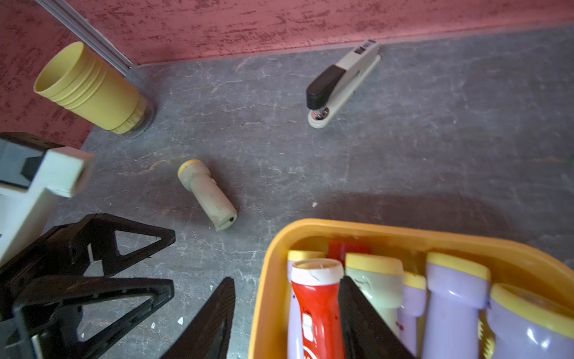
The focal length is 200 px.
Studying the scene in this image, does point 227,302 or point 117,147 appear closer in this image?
point 227,302

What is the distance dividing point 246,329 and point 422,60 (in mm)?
431

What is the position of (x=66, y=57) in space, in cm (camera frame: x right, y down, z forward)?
(-42.6, -21.7, 39.4)

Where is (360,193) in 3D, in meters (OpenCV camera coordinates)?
(0.102, 0.021, 0.266)

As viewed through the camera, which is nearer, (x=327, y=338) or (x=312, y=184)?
(x=327, y=338)

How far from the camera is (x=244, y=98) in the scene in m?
0.41

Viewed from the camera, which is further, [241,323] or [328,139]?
[328,139]

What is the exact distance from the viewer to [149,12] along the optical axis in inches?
18.20

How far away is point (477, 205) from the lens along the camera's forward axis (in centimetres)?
22.1

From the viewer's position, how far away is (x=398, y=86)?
0.30 m

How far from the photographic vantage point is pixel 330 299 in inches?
6.39

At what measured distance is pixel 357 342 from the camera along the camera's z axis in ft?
0.25

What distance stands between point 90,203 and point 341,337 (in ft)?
1.81

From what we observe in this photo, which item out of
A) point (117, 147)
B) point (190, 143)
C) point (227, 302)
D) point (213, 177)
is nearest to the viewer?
point (227, 302)

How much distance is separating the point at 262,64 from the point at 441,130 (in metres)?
0.34

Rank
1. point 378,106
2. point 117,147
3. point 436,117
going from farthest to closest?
point 117,147
point 378,106
point 436,117

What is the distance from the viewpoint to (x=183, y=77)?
1.661ft

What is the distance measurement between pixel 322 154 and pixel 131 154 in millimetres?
433

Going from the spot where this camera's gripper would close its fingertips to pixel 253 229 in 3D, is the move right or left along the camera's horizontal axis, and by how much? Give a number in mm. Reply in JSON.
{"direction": "left", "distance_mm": 45}

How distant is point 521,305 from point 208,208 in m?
0.32

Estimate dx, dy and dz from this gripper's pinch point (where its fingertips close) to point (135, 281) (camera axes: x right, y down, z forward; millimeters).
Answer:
(-109, 21, 52)

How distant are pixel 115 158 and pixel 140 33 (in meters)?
0.32

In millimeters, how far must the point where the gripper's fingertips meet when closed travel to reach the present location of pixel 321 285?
79

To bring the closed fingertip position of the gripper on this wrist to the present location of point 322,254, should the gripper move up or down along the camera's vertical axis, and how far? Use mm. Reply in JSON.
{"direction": "down", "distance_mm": 29}

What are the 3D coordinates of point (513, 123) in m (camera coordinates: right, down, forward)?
(0.272, -0.058, 0.237)

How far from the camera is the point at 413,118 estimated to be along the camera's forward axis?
0.28 meters

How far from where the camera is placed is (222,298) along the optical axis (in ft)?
0.27
